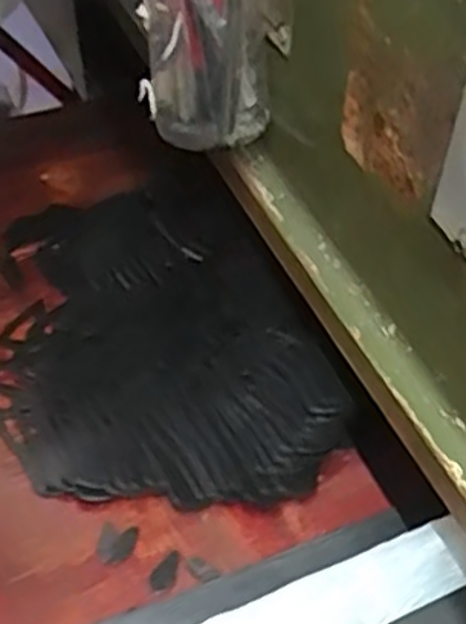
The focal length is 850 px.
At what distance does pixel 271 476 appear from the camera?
0.534 m

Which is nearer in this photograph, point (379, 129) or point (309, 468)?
point (379, 129)

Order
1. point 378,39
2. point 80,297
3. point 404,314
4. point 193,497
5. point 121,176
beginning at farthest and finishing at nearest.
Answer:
point 121,176, point 80,297, point 193,497, point 404,314, point 378,39

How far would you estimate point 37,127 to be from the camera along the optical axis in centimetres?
82.4

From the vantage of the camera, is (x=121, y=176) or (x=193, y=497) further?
(x=121, y=176)

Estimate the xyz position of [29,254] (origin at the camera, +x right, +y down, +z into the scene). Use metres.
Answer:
(-0.160, -0.043, 0.693)

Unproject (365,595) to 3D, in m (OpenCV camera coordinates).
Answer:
(0.072, 0.155, 0.446)

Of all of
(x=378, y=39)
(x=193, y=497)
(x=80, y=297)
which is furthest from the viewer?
(x=80, y=297)

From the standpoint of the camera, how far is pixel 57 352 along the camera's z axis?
24.23 inches

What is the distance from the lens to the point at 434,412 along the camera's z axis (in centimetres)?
45.9

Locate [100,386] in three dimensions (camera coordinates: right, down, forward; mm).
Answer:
(-90, 52, 584)

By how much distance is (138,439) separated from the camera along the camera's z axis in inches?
21.85

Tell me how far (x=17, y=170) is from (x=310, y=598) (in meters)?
0.481

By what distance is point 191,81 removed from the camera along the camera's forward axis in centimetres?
52.7

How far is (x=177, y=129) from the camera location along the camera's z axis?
0.544m

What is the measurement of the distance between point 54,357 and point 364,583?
0.279 metres

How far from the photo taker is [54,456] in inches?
22.08

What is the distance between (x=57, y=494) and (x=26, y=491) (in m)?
0.020

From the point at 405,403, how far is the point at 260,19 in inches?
9.72

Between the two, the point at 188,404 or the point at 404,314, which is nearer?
the point at 404,314

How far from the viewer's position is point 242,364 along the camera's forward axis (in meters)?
0.566

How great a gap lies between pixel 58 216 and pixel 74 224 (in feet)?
0.067

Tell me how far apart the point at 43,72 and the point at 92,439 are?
2.030ft
